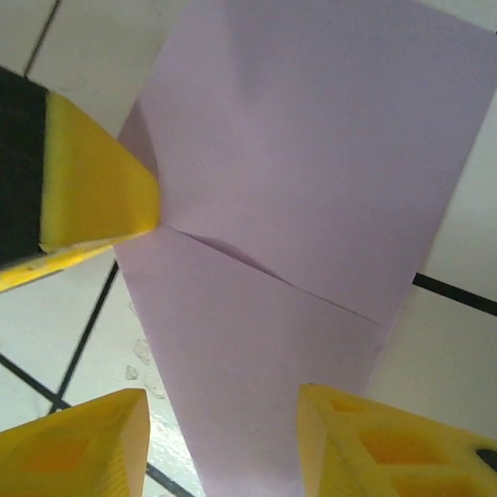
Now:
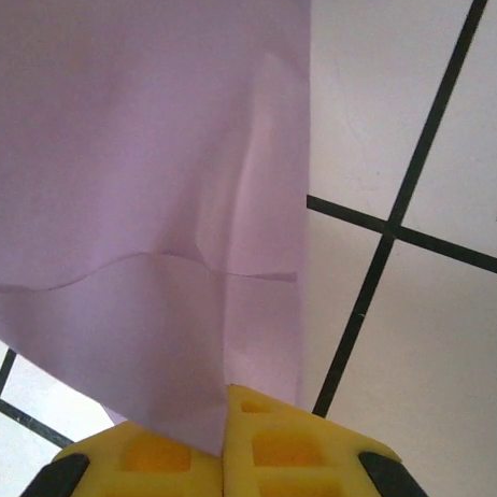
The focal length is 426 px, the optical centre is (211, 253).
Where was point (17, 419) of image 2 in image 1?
hidden
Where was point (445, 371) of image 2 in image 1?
[444, 406]
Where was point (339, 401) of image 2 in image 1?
hidden
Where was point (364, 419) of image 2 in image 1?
hidden
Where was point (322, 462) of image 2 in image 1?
on the gripper
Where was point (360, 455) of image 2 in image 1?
on the gripper
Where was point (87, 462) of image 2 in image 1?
on the gripper
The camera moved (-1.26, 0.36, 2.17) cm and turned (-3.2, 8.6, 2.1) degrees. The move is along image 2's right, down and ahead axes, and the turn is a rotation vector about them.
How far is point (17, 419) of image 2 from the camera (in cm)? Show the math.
Same point in image 1: hidden, so can't triangulate
Estimated depth ≈ 14.3 cm
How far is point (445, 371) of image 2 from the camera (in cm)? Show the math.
Same point in image 1: (444, 406)
Lens distortion: small
With the camera's turn undone = (444, 406) rotated by (3.2, -8.6, -2.1) degrees = (368, 364)
Parallax in x = 368 − 445 = -77 px
Pixels from centre = 368 − 211 = 157 px
Depth = (focal length × move right − pixels from centre × move ahead) / parallax = (426 × (-1.26) − 157 × 2.17) / (-77) = (-536.76 − 340.69) / (-77) = -877.45 / (-77) = 11.4 cm
